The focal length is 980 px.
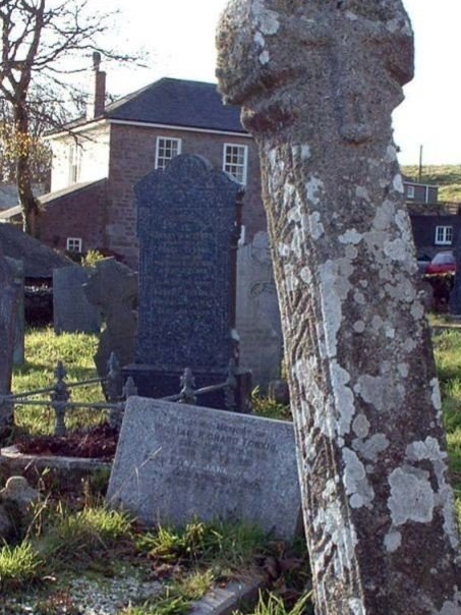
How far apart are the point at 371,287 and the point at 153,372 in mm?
6257

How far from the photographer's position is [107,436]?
26.8 ft

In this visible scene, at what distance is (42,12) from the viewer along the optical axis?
97.6 feet

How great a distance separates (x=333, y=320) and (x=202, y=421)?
3.02 m

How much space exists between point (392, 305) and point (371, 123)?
1.92 ft

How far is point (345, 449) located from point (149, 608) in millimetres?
1784

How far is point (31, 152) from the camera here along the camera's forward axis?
30190mm

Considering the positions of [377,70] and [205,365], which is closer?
[377,70]

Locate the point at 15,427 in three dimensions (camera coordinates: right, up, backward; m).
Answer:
(-1.89, -1.06, -8.71)

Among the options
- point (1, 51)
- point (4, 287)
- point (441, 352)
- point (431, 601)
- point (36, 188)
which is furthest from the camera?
point (36, 188)

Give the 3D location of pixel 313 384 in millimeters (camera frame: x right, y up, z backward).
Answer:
(261, -241, -3041)

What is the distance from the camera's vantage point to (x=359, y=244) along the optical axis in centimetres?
301

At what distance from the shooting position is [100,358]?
415 inches

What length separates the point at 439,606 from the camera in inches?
112

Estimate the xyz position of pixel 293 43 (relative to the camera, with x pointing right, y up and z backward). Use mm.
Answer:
(201, 834, -3133)

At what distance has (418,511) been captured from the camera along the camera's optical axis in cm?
287

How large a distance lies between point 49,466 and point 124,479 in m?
1.37

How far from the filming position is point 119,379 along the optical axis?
921cm

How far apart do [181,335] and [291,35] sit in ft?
20.2

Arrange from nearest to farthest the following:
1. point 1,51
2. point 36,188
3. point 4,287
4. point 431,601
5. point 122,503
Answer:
1. point 431,601
2. point 122,503
3. point 4,287
4. point 1,51
5. point 36,188

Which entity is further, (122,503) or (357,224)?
(122,503)

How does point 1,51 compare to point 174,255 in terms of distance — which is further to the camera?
point 1,51

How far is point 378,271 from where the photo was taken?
3004mm
